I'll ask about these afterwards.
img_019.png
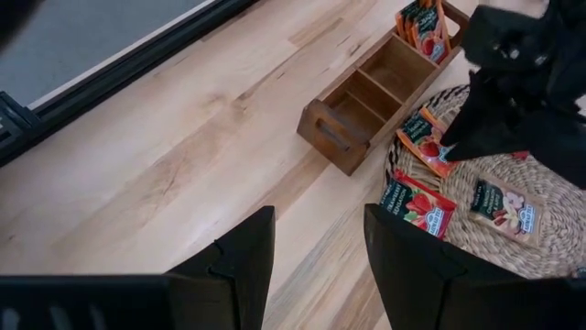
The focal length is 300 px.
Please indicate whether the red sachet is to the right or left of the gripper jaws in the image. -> right
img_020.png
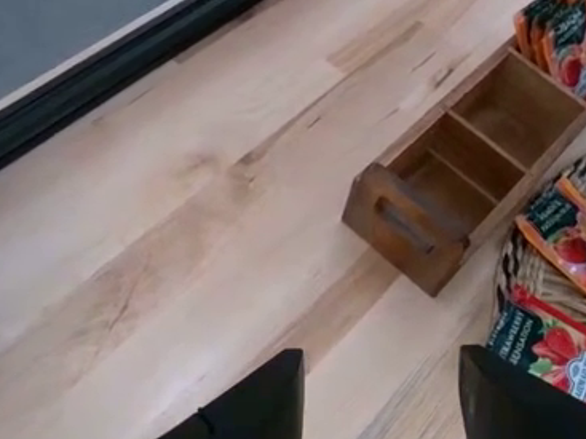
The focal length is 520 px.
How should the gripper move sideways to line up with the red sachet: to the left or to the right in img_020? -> right
